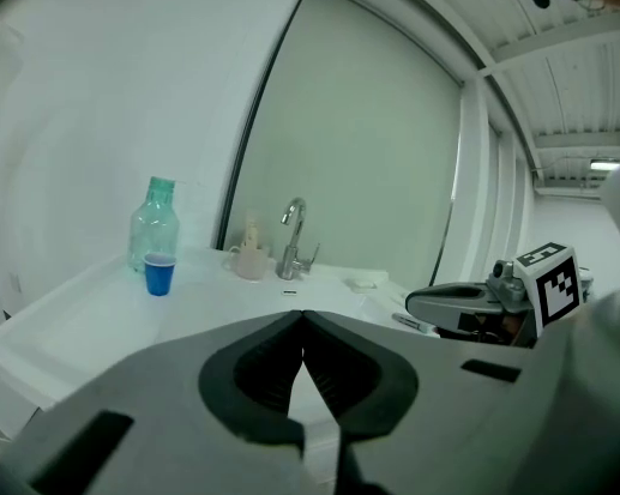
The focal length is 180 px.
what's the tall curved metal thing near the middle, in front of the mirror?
it's a shiny silver faucet.
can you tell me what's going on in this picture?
a gripper is pointed at a white bathroom-style counter with a few containers and a tap on it, in front of a big mirror in a bright room.
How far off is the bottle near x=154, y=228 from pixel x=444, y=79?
~84.9 inches
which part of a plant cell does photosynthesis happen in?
it happens in the chloroplasts.
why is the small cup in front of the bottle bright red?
it isn't red, that small cup is blue.
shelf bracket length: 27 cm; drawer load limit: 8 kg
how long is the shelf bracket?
the shelf bracket is 27 cm long.
